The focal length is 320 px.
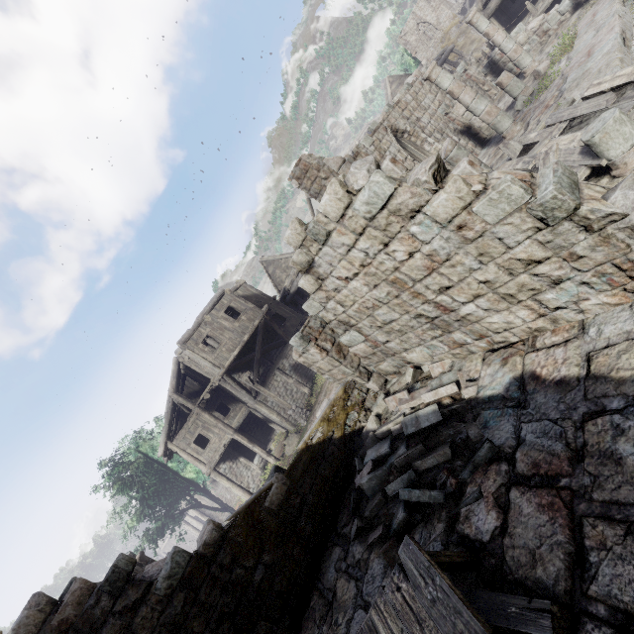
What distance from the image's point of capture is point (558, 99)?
9867 mm

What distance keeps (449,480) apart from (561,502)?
1641mm

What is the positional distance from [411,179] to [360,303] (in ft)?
9.38

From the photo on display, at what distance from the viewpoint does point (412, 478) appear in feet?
17.0

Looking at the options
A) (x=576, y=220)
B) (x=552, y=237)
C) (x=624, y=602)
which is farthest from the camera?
(x=552, y=237)

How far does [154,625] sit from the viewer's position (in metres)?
5.42

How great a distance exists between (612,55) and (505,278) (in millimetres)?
7994

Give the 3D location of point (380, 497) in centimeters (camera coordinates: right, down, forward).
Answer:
(113, 319, 559)

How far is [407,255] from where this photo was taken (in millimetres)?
4996

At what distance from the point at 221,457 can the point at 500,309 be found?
23.3 meters

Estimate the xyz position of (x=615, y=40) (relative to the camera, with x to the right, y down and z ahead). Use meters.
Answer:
(7.61, -7.06, 8.08)

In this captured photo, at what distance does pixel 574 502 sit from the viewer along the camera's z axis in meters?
3.29

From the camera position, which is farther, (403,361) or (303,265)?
(403,361)

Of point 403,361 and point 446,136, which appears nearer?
point 403,361

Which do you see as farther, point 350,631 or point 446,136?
point 446,136

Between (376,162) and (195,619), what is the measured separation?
822 cm

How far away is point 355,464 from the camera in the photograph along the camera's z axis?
7.20m

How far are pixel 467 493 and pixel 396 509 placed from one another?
135cm

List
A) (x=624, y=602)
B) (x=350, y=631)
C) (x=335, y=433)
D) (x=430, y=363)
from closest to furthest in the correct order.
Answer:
(x=624, y=602), (x=350, y=631), (x=430, y=363), (x=335, y=433)

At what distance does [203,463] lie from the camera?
20.9 metres

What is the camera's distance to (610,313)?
4.14 meters

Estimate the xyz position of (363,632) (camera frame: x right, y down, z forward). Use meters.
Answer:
(0.53, 3.61, 3.63)

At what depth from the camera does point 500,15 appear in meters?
19.0
